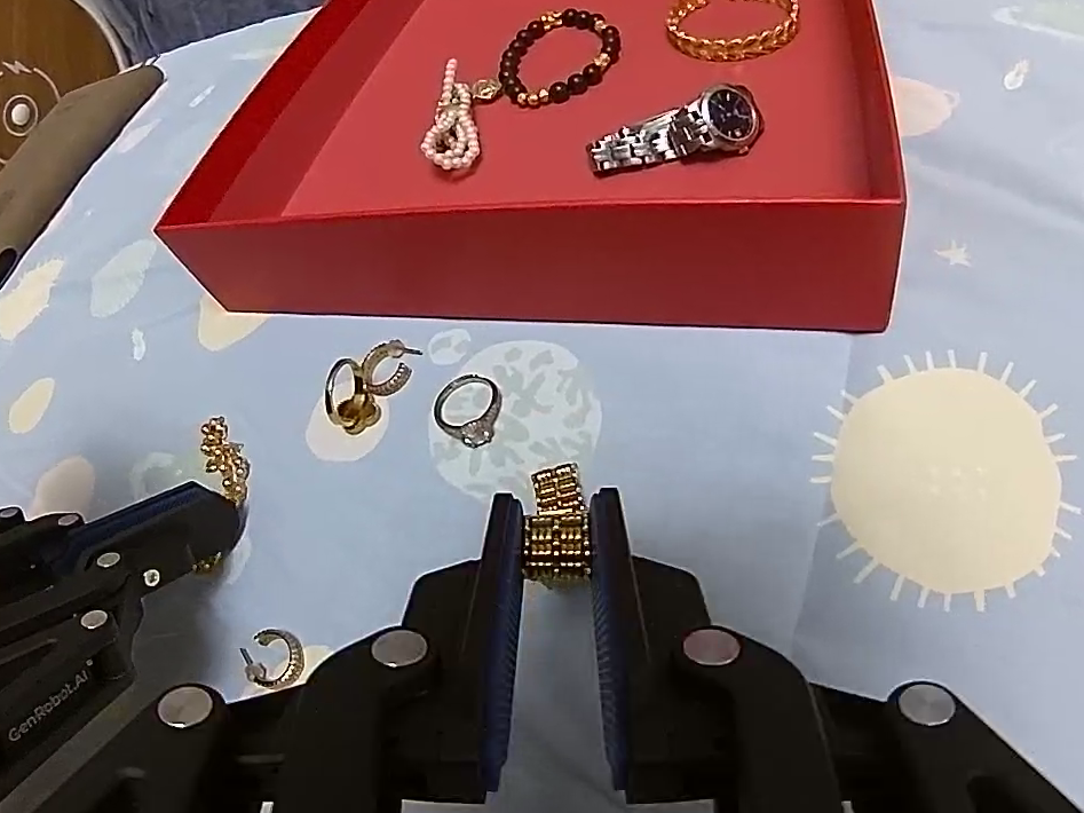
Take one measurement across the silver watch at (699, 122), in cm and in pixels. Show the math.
True size ≈ 5.7 cm
Edges: (599, 138), (760, 114)
Size in pixels = sqrt((760 - 599)^2 + (138 - 114)^2) = 163 px
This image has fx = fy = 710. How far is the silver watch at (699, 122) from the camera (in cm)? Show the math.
Depth = focal length * true size / size in pixels = 710 * 5.7 / 163 = 24.8 cm
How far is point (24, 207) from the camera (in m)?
0.381
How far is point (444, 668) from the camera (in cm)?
7.8
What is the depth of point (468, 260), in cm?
19.6
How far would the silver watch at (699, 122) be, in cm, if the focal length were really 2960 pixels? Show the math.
Depth = focal length * true size / size in pixels = 2960 * 5.7 / 163 = 103.5 cm
